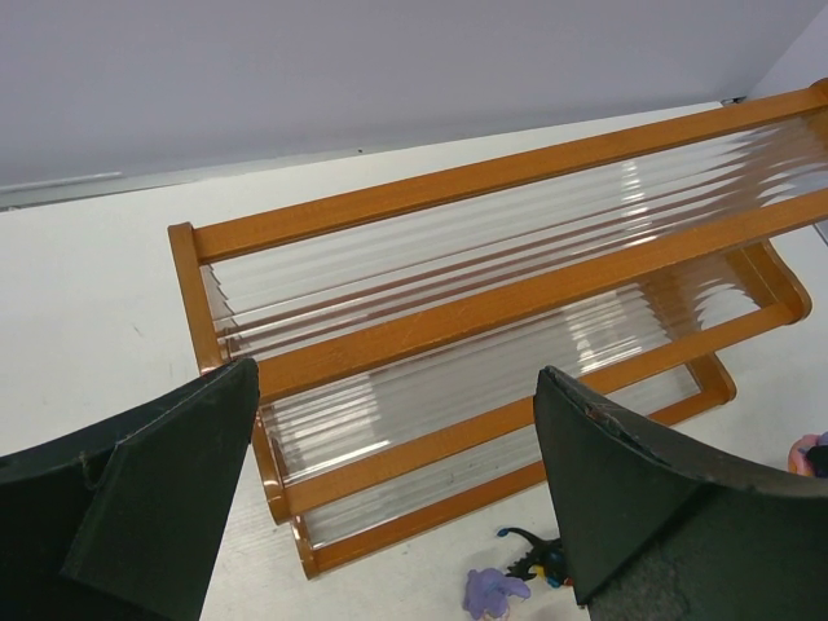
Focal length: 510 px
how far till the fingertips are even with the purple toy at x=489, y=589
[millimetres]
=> 11 millimetres
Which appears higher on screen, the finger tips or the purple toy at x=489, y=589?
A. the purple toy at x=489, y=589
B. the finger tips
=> B
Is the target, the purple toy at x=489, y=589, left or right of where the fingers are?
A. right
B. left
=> A
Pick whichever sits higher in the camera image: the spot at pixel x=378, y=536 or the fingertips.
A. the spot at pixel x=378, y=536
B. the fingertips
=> B
